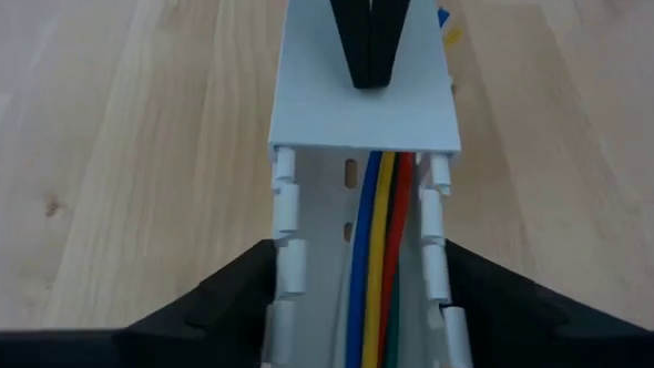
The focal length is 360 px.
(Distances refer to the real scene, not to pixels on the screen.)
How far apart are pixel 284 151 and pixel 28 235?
10.8 centimetres

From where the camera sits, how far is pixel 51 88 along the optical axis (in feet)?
0.521

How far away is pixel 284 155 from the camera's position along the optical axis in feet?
0.303

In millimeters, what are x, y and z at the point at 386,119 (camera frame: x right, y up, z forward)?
(16, 17, 95)

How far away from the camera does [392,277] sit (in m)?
0.107

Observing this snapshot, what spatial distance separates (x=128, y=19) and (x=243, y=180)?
111mm

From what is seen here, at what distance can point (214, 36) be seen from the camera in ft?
0.574

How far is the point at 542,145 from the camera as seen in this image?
15.1cm

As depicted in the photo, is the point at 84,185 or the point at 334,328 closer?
the point at 334,328

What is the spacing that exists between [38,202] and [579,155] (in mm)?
217

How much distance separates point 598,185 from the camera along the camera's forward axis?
0.143m

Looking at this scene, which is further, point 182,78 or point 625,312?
point 182,78

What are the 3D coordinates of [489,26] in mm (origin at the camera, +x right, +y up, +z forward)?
(82, 80, 183)

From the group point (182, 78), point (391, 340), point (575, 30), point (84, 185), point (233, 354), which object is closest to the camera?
point (233, 354)

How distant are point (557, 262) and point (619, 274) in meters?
0.022

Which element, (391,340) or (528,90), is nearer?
(391,340)

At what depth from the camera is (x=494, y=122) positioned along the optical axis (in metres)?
0.156

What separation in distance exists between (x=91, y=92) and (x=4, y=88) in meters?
0.039

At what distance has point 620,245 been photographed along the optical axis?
0.434 feet

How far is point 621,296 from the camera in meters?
0.124

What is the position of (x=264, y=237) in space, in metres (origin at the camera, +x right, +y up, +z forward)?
(-0.023, -0.020, 0.130)

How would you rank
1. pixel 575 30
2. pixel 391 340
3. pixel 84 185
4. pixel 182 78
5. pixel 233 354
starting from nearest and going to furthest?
pixel 233 354, pixel 391 340, pixel 84 185, pixel 182 78, pixel 575 30

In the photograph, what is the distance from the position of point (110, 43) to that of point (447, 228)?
0.174 meters
